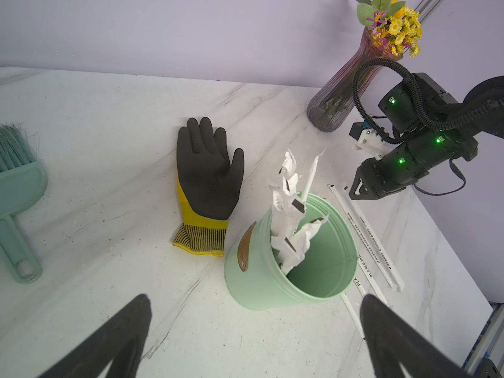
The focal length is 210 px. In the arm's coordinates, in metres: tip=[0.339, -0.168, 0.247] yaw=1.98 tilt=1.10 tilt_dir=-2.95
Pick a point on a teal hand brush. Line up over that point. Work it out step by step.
Teal hand brush: at (8, 158)
Going straight down, the gripper lands at: (191, 326)
Error right in the image ≈ -0.256 m
Error up in the image ≈ 0.167 m
Image right, in the arm's axes = (cos(yaw), sin(yaw)) = (cos(1.98), sin(1.98)) = (-0.398, 0.917)
Image up, in the arm's axes = (-sin(yaw), cos(yaw)) = (-0.917, -0.398)
Move = error right × image right + error up × image up = -0.256 × (-0.398, 0.917) + 0.167 × (-0.917, -0.398) = (-0.051, -0.301) m
Target = tip + move = (0.339, -0.168) + (-0.051, -0.301) = (0.288, -0.469) m
Length of the move = √((-0.051)² + (-0.301)²) = 0.305 m
Already lined up (within 0.02 m)? 0.305 ≥ 0.02, so no
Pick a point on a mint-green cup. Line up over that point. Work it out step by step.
Mint-green cup: at (260, 288)
Going straight down, the gripper lands at: (191, 326)
Error right in the image ≈ 0.053 m
Error up in the image ≈ 0.029 m
Image right, in the arm's axes = (cos(yaw), sin(yaw)) = (cos(1.98), sin(1.98)) = (-0.398, 0.917)
Image up, in the arm's axes = (-sin(yaw), cos(yaw)) = (-0.917, -0.398)
Move = error right × image right + error up × image up = 0.053 × (-0.398, 0.917) + 0.029 × (-0.917, -0.398) = (-0.048, 0.037) m
Target = tip + move = (0.339, -0.168) + (-0.048, 0.037) = (0.291, -0.131) m
Length of the move = √((-0.048)² + 0.037²) = 0.061 m
Already lined up (within 0.02 m)? 0.061 ≥ 0.02, so no
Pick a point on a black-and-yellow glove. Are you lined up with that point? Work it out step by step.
Black-and-yellow glove: at (209, 180)
Going straight down, the gripper lands at: (191, 326)
Error right in the image ≈ -0.004 m
Error up in the image ≈ 0.196 m
Image right, in the arm's axes = (cos(yaw), sin(yaw)) = (cos(1.98), sin(1.98)) = (-0.398, 0.917)
Image up, in the arm's axes = (-sin(yaw), cos(yaw)) = (-0.917, -0.398)
Move = error right × image right + error up × image up = -0.004 × (-0.398, 0.917) + 0.196 × (-0.917, -0.398) = (-0.178, -0.082) m
Target = tip + move = (0.339, -0.168) + (-0.178, -0.082) = (0.161, -0.250) m
Length of the move = √((-0.178)² + (-0.082)²) = 0.196 m
Lined up (within 0.02 m)? 0.196 ≥ 0.02, so no
